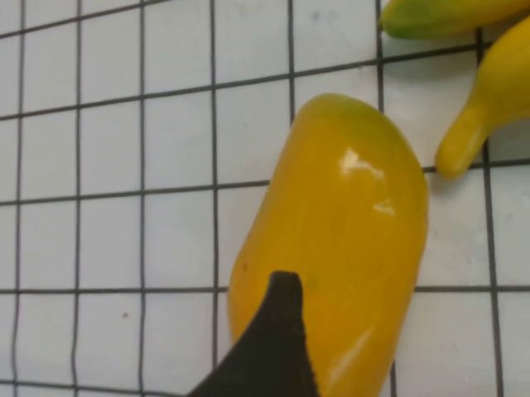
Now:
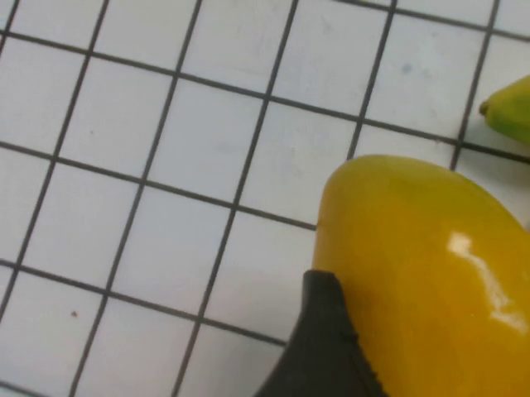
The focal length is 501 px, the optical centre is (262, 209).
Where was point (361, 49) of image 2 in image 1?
[273, 14]
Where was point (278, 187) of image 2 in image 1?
[244, 158]
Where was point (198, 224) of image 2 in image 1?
[192, 211]
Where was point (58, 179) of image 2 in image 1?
[85, 213]
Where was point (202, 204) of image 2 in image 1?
[191, 194]
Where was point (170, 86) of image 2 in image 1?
[139, 109]
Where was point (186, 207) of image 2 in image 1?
[180, 201]
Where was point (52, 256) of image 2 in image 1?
[97, 273]
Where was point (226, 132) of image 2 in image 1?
[191, 129]
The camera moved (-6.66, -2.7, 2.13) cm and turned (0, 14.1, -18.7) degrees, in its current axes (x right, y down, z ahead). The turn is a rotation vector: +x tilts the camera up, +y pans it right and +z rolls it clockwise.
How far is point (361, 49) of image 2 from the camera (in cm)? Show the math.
Same point in image 1: (273, 14)
Lens distortion: small
With the camera's turn undone = (273, 14) rotated by (0, -14.1, 18.7) degrees = (214, 6)
Disparity in x = 214 - 361 = -147 px
Pixels from centre = 214 - 262 = -48 px
Depth = (focal length * move right - pixels from centre * move ahead) / disparity = (501 * (-6.66) - (-48) * 2.13) / (-147) = (-3336.66 - (-102.24)) / (-147) = -3234.42 / (-147) = 22.0 cm
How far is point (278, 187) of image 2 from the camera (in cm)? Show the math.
Same point in image 1: (244, 158)
Lens distortion: small
With the camera's turn undone = (244, 158) rotated by (0, -14.1, 18.7) degrees = (137, 132)
Disparity in x = 137 - 278 = -141 px
Pixels from centre = 137 - 262 = -125 px
Depth = (focal length * move right - pixels from centre * move ahead) / disparity = (501 * (-6.66) - (-125) * 2.13) / (-141) = (-3336.66 - (-266.25)) / (-141) = -3070.41 / (-141) = 21.8 cm
